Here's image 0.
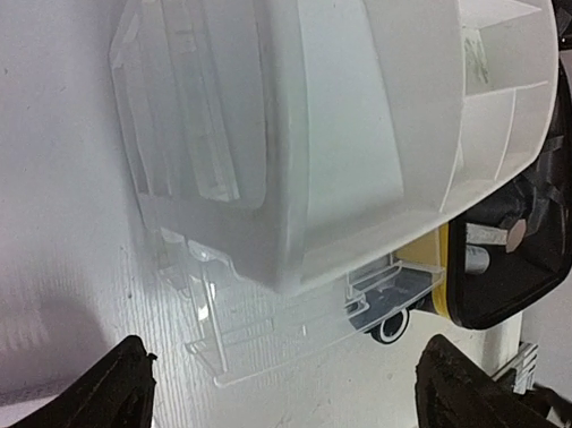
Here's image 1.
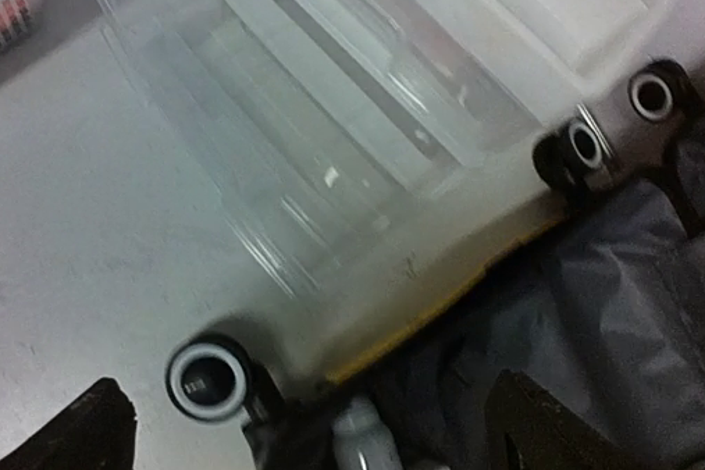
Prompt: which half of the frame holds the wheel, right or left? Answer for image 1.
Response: left

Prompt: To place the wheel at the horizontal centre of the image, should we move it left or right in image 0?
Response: left

